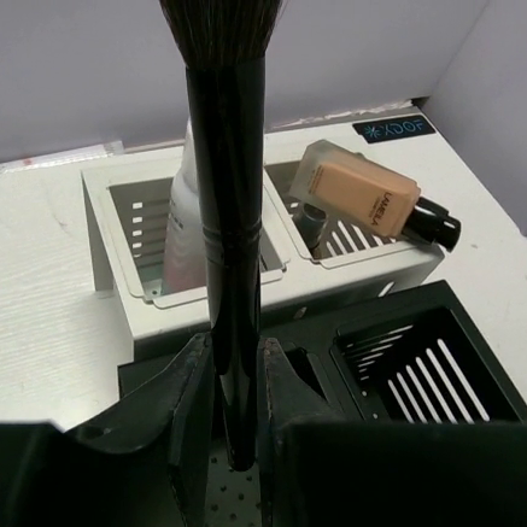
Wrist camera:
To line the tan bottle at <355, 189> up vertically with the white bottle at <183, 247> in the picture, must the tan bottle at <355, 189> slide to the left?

yes

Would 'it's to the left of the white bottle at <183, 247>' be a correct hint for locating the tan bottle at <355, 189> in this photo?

no

